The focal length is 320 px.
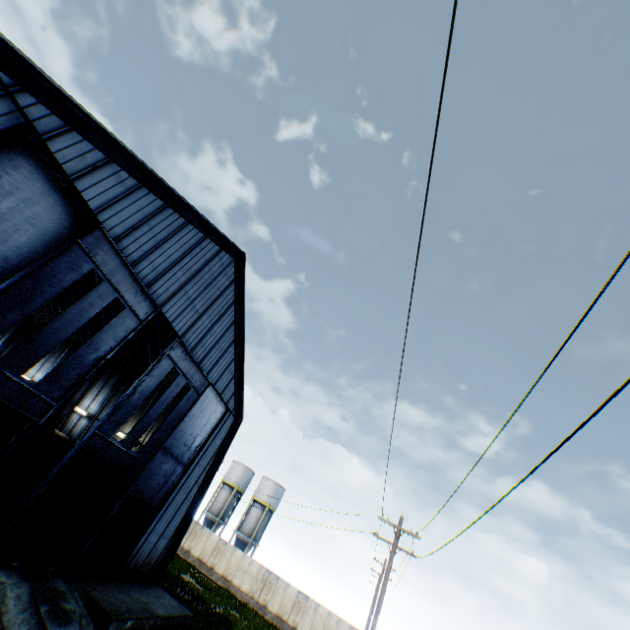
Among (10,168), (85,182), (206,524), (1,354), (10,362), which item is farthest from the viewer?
(206,524)

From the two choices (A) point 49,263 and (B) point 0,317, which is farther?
(A) point 49,263

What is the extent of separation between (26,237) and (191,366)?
9865mm

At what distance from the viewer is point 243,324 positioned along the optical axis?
21.6m

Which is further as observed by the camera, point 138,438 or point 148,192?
point 138,438

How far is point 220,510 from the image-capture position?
46.1 m

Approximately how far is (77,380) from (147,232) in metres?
6.70

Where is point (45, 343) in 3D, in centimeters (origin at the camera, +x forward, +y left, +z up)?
(1124, 961, -100)

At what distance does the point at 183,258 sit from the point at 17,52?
866cm

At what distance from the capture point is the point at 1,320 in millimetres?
9969

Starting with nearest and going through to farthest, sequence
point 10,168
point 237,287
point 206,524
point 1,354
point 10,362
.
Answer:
point 10,168 → point 10,362 → point 237,287 → point 1,354 → point 206,524

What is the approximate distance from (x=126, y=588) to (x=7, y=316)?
52.4 ft

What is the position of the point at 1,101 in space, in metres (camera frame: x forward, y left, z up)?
(8.88, 8.83, 6.00)

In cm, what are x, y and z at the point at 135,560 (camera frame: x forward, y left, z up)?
(1836, 1047, -1431)

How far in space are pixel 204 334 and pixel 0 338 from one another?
110 ft

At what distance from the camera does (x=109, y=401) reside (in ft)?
92.5

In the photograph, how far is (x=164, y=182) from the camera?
13.6m

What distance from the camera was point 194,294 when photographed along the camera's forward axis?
1728cm

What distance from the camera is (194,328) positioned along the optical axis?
17.9 metres

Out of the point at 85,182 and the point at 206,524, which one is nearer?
the point at 85,182

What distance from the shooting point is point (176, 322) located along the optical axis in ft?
54.6

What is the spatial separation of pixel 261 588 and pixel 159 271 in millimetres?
37648

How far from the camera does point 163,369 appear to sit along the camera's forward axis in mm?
16453
